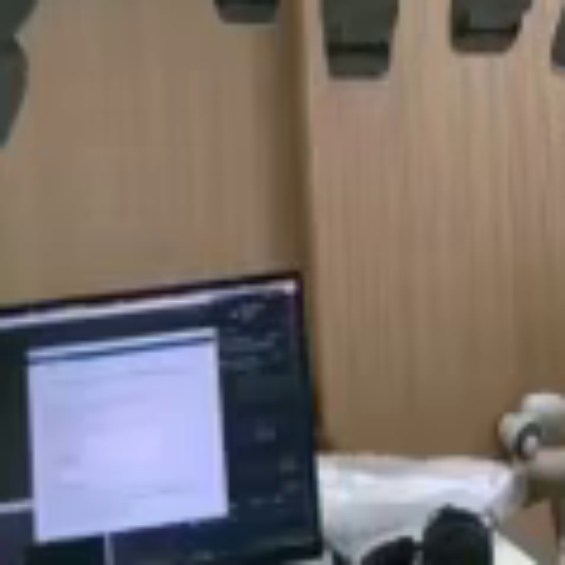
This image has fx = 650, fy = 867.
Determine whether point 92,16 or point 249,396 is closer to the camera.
point 249,396
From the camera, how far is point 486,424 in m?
about 2.732 meters
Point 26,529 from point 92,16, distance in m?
about 1.977 meters
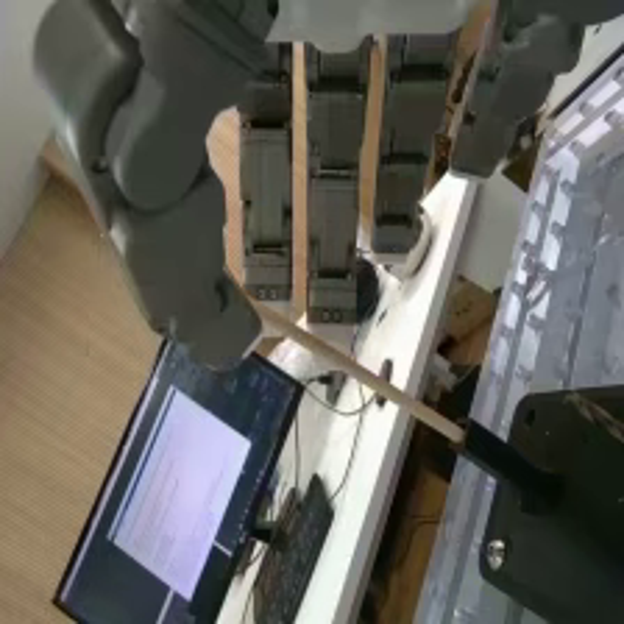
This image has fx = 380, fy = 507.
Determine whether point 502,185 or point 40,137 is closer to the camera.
point 502,185
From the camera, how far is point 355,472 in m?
about 0.604 meters
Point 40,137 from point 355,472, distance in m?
about 2.405 meters
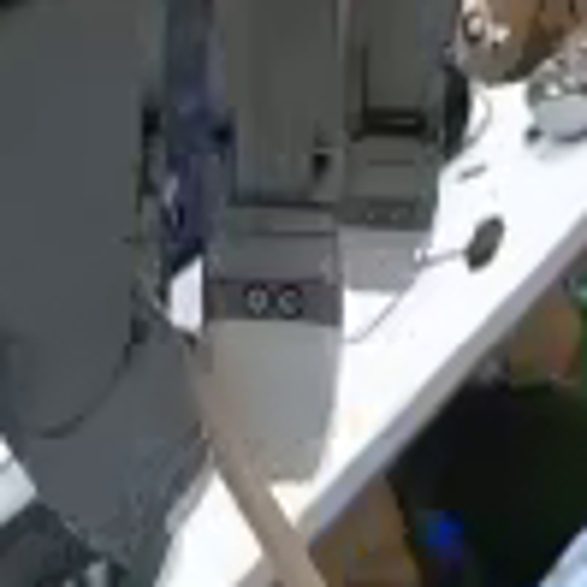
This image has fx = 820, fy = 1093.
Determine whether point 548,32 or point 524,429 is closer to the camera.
point 524,429
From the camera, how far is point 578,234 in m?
about 0.747 meters
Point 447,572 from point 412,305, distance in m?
about 0.515 meters
